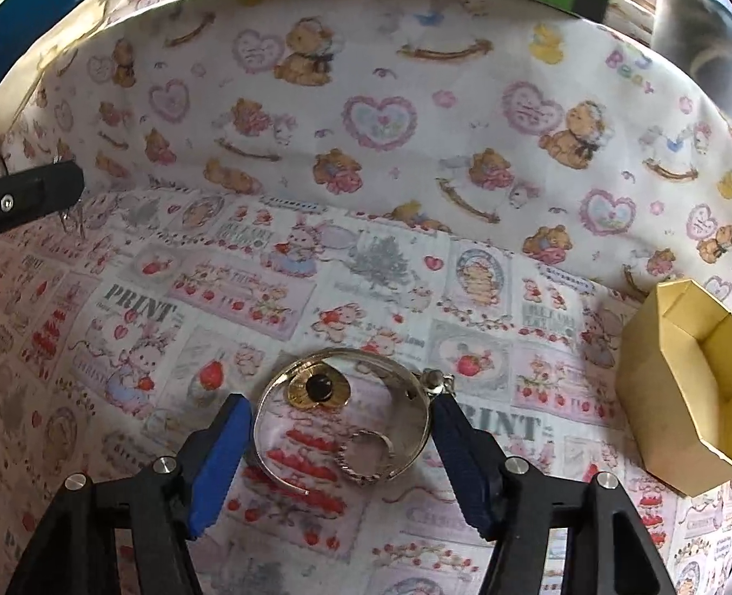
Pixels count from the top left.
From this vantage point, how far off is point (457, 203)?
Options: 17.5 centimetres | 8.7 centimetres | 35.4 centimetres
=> 17.5 centimetres
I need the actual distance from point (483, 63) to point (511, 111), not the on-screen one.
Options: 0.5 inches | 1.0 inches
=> 1.0 inches
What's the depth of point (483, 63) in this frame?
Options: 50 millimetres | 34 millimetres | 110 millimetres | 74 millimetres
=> 110 millimetres
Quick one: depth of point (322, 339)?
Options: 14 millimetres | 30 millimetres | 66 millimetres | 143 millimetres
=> 143 millimetres
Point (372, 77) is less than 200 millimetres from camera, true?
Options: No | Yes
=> Yes
